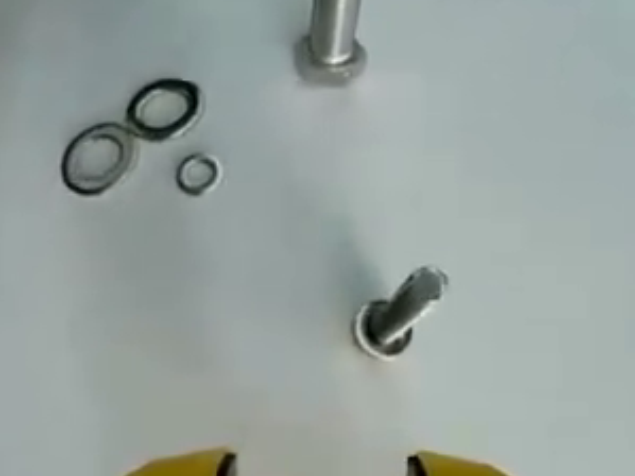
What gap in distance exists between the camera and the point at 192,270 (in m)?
0.160

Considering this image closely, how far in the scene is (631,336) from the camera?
160mm

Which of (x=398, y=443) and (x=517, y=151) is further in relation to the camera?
(x=517, y=151)

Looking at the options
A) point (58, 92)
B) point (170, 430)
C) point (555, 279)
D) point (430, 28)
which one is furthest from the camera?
point (430, 28)

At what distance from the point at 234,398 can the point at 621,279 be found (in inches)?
6.78

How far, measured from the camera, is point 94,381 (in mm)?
141

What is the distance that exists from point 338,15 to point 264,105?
0.051m

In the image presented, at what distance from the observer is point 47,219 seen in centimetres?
16.4

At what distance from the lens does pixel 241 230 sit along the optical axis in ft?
0.548

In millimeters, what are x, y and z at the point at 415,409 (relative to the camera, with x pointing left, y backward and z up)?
(-34, -145, -59)

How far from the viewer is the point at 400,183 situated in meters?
0.179

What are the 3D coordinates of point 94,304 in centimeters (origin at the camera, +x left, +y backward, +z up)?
(8.3, -15.2, -2.4)

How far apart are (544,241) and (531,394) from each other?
0.064 m

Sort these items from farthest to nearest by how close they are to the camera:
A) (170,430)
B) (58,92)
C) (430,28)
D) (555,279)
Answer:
(430,28) > (58,92) > (555,279) > (170,430)

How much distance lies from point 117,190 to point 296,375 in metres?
0.102

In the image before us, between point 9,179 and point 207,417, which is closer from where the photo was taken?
point 207,417

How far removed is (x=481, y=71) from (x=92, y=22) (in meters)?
0.214

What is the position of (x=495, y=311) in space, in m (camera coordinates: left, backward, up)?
(-0.068, -0.161, -0.027)

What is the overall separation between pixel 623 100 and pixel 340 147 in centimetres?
18.4

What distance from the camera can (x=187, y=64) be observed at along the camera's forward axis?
0.653ft

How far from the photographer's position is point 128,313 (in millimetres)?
152

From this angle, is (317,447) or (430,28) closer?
(317,447)

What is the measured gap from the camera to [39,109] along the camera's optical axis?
0.186 meters
